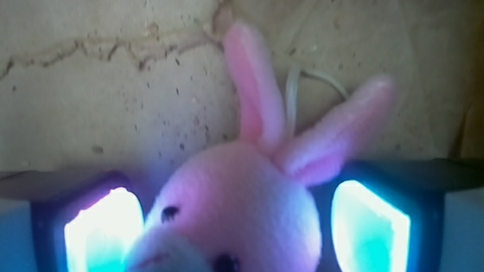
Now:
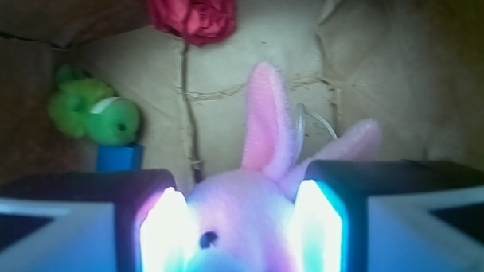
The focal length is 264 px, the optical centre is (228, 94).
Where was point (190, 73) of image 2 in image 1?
out of view
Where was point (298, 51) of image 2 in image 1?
out of view
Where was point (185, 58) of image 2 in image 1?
out of view
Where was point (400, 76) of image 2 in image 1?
[394, 28]
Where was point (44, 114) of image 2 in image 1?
out of view
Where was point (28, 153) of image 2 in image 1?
out of view
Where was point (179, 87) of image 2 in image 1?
out of view
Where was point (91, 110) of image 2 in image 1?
out of view
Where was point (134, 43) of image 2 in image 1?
out of view
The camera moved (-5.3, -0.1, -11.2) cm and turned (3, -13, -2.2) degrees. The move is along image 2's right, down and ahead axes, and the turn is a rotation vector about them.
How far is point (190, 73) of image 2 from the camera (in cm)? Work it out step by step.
In image 1: out of view, so can't triangulate
Depth by eye ≈ 20.2 cm
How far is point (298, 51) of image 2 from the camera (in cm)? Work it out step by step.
In image 1: out of view, so can't triangulate
Depth by eye ≈ 19.0 cm
